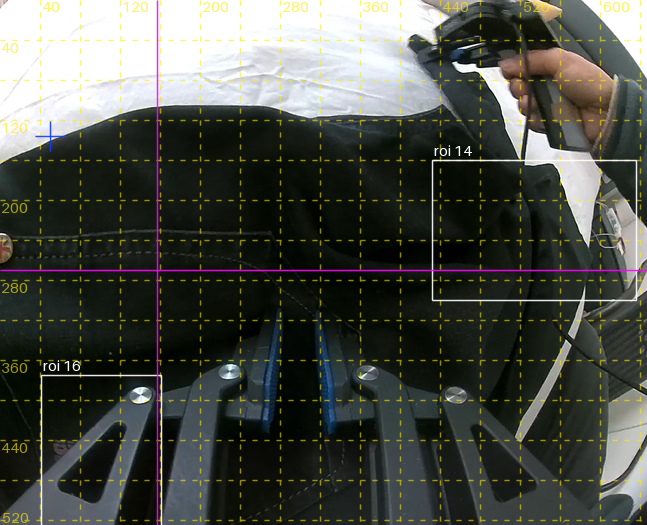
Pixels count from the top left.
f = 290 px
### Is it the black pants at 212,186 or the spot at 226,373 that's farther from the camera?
black pants at 212,186

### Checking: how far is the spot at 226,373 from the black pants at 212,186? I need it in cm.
7.4

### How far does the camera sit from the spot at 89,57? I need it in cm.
12.9

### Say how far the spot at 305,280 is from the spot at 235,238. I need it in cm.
3.5

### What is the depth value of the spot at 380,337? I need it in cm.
13.7

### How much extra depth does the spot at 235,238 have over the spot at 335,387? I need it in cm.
3.5

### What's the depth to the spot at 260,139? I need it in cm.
11.6

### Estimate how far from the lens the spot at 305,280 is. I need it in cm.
12.6

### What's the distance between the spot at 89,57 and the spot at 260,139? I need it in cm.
19.1

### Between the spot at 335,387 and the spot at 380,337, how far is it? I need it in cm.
6.5

